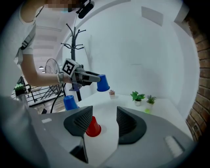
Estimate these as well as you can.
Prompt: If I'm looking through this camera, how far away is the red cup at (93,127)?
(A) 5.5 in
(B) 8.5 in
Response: A

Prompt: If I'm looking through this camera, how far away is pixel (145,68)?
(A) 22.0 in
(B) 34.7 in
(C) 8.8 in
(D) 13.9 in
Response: D

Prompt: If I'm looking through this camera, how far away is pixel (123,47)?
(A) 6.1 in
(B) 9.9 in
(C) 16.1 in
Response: C

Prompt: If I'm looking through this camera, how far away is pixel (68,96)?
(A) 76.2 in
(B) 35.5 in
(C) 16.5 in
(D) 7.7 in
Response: D

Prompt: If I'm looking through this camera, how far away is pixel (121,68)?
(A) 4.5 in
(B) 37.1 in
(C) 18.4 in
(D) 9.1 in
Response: C

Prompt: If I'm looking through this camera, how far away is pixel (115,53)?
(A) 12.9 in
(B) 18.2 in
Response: B

